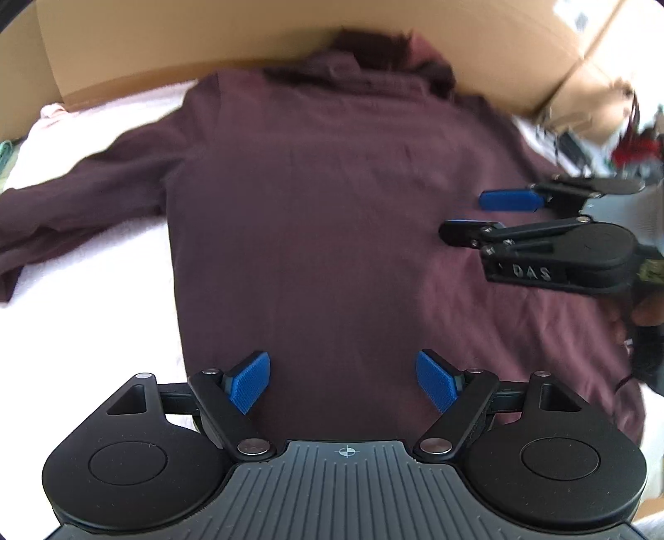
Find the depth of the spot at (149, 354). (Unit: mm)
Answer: 147mm
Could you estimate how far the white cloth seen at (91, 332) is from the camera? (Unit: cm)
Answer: 14.1cm
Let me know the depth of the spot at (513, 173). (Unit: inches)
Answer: 11.5in
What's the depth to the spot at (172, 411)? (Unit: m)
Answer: 0.084m
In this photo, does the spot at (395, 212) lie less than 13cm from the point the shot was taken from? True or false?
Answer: false
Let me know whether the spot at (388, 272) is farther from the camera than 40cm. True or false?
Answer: false
